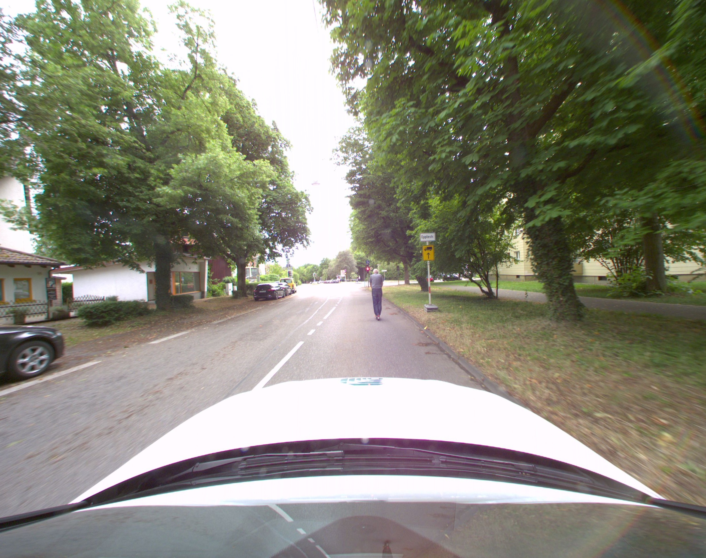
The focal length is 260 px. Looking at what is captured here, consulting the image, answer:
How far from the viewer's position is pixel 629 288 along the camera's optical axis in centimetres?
1092

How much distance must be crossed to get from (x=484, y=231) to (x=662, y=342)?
304 inches

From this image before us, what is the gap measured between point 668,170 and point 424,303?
33.2 feet

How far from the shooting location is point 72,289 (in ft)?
68.1

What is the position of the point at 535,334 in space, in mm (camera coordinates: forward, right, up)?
(5352, 3601, -1141)

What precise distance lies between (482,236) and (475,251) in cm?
243

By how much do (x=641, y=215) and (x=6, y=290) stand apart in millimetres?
22472

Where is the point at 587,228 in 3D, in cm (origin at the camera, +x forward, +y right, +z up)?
(568, 494, 104)

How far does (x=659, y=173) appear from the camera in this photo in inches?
138

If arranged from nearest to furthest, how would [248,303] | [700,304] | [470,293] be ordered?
1. [700,304]
2. [470,293]
3. [248,303]

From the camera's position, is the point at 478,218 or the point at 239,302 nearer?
the point at 478,218

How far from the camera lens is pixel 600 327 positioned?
5.23 meters

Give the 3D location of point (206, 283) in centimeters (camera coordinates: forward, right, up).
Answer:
(2627, -1511, -61)

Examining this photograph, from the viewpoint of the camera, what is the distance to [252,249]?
51.6ft

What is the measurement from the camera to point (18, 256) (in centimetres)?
1325

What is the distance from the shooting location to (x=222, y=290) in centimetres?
2987

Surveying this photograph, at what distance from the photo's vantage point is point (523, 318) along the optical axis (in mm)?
7221

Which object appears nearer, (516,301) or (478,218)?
(516,301)

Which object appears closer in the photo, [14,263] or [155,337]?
[155,337]

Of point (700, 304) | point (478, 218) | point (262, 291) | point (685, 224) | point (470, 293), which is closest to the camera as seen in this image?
point (685, 224)

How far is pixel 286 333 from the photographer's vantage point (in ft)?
24.1

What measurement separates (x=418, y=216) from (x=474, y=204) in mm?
3425

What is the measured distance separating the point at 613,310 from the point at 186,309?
57.3ft
